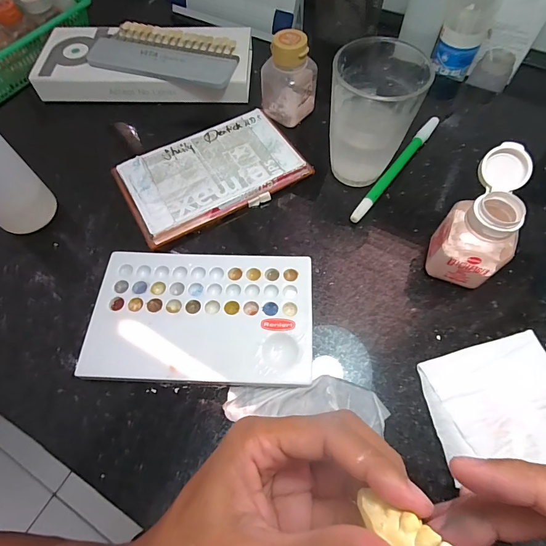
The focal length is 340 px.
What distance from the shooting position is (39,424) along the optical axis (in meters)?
0.22

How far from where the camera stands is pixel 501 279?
259 mm

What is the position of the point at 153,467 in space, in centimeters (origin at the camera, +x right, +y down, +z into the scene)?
(-7.2, 11.7, 20.7)

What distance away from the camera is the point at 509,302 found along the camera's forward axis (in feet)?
0.83

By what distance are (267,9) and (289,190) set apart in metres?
0.23

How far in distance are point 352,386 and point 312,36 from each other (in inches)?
16.30

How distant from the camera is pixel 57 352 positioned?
0.791 feet

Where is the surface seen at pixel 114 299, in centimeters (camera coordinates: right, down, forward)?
(-11.3, 1.9, 24.7)

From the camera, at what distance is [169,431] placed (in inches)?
8.54

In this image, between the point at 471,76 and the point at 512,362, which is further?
the point at 471,76

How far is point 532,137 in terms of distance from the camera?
32.5 centimetres

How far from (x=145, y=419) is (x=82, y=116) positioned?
0.31 metres

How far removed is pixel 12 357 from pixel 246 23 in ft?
1.36

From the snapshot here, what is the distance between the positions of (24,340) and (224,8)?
1.346ft

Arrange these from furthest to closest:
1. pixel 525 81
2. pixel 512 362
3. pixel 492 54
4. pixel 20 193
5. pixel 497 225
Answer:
pixel 525 81, pixel 492 54, pixel 20 193, pixel 512 362, pixel 497 225

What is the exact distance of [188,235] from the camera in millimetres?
281

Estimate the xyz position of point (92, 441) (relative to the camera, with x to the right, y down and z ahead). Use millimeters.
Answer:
(-113, 105, 215)

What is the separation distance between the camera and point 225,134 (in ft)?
1.04

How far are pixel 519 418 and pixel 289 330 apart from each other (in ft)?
0.49

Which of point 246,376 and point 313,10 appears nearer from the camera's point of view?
point 246,376

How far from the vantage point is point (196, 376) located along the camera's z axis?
22.5 cm

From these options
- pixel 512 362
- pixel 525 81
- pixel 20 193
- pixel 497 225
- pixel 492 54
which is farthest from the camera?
pixel 525 81

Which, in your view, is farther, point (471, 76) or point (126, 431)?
point (471, 76)
